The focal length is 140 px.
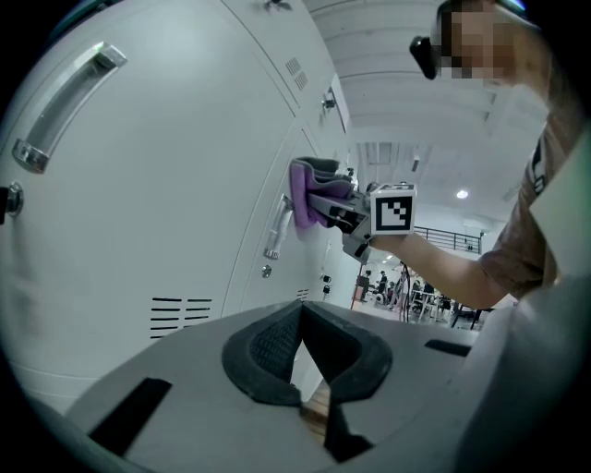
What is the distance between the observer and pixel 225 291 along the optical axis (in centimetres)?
15.8

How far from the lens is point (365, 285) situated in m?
4.150

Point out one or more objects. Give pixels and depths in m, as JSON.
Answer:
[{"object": "purple-grey cloth", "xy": [306, 189], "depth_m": 0.251}]

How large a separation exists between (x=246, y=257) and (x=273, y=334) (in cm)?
12.6

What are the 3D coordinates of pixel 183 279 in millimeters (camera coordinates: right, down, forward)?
(-112, 43, 112)

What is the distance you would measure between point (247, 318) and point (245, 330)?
1.2cm

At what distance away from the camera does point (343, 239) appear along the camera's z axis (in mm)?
269

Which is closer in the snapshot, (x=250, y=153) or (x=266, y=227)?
(x=250, y=153)

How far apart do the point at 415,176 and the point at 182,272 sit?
229.60 inches

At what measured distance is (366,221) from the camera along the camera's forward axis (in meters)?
0.205

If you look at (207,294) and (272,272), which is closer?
(207,294)

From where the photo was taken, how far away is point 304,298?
0.373 m

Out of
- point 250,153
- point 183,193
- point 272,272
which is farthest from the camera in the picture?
point 272,272

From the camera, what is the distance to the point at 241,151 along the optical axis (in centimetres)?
14.4

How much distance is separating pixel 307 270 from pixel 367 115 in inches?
75.13

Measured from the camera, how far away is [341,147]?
0.461 meters

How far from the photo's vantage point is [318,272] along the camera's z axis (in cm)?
43.2

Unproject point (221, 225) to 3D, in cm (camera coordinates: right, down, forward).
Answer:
(-8.4, -1.1, 14.2)
